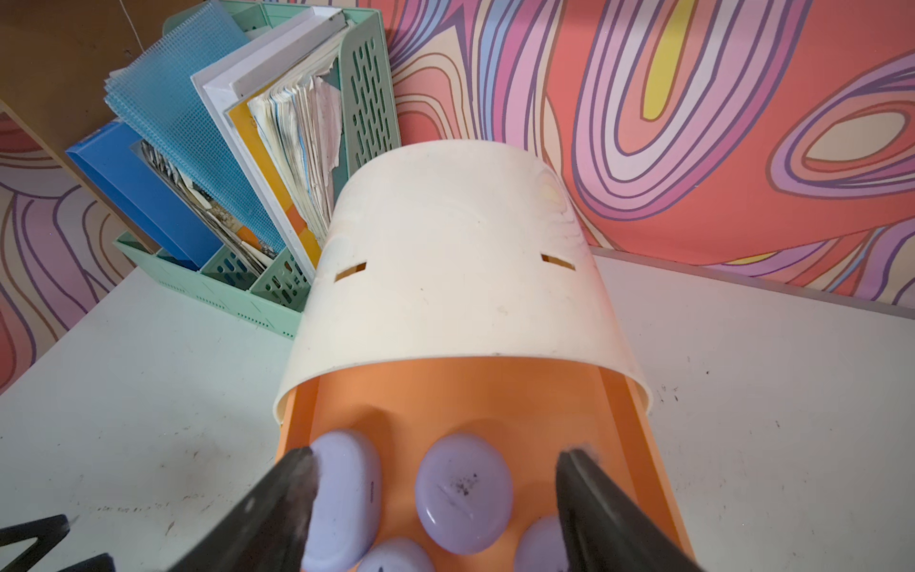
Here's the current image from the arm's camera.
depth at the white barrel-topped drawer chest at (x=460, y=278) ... 6 inches
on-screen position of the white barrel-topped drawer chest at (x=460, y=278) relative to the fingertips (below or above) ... above
